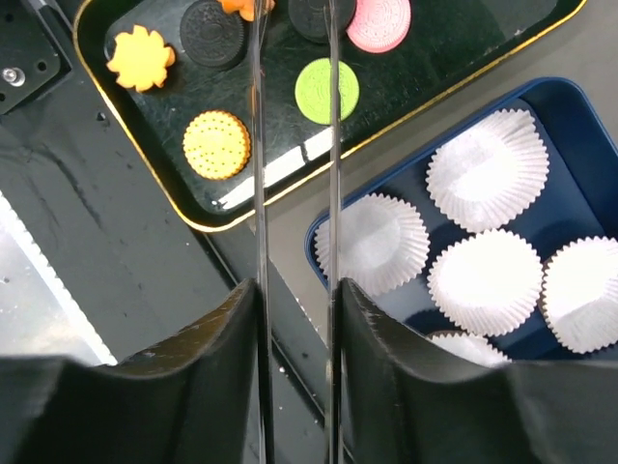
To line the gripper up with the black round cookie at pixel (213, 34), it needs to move 6.1 centimetres left.
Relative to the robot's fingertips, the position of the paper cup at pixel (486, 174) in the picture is higher.
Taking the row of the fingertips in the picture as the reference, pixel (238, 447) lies below it.
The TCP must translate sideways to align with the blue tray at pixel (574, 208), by 19.5 centimetres right.
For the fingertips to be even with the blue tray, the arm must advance 10.7 centimetres.
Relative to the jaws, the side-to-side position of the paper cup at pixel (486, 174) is 12.4 centimetres right.
